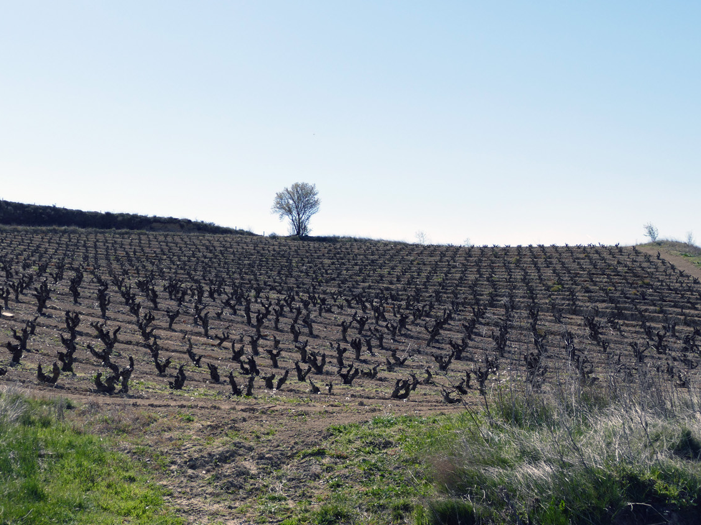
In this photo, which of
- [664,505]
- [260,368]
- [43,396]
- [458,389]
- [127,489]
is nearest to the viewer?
[664,505]

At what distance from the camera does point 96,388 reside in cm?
1199

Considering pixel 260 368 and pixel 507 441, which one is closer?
pixel 507 441

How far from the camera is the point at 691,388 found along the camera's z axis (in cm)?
907

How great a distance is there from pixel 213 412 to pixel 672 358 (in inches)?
594

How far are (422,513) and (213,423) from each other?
13.6ft

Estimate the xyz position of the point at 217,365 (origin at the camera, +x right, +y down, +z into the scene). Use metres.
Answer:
(-3.64, 2.82, 15.95)

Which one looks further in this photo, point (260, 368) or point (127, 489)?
point (260, 368)

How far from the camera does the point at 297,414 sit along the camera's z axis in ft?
33.3

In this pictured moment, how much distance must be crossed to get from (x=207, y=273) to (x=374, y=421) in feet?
95.2

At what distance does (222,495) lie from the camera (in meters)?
6.91

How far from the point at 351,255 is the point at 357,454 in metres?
41.3

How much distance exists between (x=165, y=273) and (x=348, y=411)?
2765 centimetres

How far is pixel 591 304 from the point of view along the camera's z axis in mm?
30672

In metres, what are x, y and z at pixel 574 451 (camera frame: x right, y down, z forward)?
(2.44, 2.07, 6.24)

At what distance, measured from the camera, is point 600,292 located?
33.3 m

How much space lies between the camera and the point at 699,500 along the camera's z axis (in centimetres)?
567

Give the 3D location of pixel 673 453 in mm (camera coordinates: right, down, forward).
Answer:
(3661, 2172, 6473)

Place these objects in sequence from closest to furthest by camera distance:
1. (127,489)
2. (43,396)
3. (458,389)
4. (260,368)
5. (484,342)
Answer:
(127,489)
(43,396)
(458,389)
(260,368)
(484,342)

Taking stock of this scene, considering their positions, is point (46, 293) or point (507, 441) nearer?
point (507, 441)

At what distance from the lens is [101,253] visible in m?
43.5

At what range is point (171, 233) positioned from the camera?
59308mm

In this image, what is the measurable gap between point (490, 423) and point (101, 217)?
6238 cm
